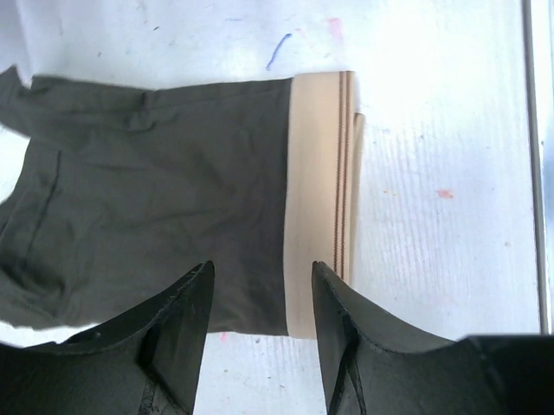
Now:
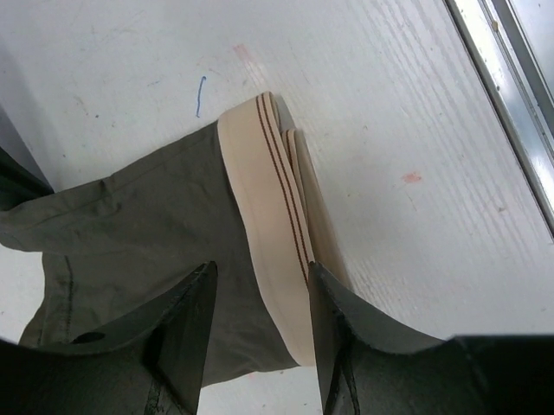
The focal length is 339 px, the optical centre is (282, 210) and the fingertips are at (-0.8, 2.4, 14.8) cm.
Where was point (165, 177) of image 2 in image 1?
[215, 113]
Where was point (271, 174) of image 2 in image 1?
[332, 149]
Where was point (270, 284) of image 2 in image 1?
[297, 249]
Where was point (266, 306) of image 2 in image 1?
[284, 271]
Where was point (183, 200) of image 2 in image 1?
[225, 141]
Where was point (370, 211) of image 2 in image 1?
[398, 212]
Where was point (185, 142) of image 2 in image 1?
[249, 87]
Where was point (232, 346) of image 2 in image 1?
[227, 299]
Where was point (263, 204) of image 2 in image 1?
[314, 172]
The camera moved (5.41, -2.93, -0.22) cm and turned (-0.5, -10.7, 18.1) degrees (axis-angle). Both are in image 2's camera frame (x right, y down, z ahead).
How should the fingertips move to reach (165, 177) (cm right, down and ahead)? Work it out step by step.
Same point in image 1: (215, 113)
Lens distortion: small
With the camera's turn undone = (215, 113) rotated by (0.5, 10.7, -18.1) degrees = (252, 128)
Disparity in x = 252 - 165 = 87 px
Pixels from centre = 252 - 282 = -30 px
Depth = (focal length * move right - pixels from centre * move ahead) / disparity = (339 * 5.41 - (-30) * (-0.22)) / 87 = (1833.99 - 6.6) / 87 = 1827.39 / 87 = 21.0 cm
Right of the camera = (x - centre x) * depth / focal length = (165 - 282) * 21.0 / 339 = -7.2 cm
Down from the camera = (y - centre y) * depth / focal length = (177 - 210) * 21.0 / 339 = -2.0 cm
From the fingertips = (right, down, depth) - fingertips = (-7.2, -2.0, 21.0) - (-0.8, 2.4, 14.8) = (-6.4, -4.4, 6.2) cm
Is that point where the fingertips would close? no
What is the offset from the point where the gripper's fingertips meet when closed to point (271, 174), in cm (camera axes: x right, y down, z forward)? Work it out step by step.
Same point in image 1: (332, 149)
Lens distortion: small
With the camera's turn undone = (332, 149) rotated by (0.5, 10.7, -18.1) degrees = (375, 120)
Disparity in x = 375 - 271 = 104 px
Pixels from centre = 375 - 282 = 93 px
Depth = (focal length * move right - pixels from centre * move ahead) / disparity = (339 * 5.41 - 93 * (-0.22)) / 104 = (1833.99 - (-20.46)) / 104 = 1854.45 / 104 = 17.8 cm
Right of the camera = (x - centre x) * depth / focal length = (271 - 282) * 17.8 / 339 = -0.6 cm
Down from the camera = (y - centre y) * depth / focal length = (174 - 210) * 17.8 / 339 = -1.9 cm
From the fingertips = (right, down, depth) - fingertips = (-0.6, -1.9, 17.8) - (-0.8, 2.4, 14.8) = (0.2, -4.3, 3.0) cm
Is that point where the fingertips would close? no
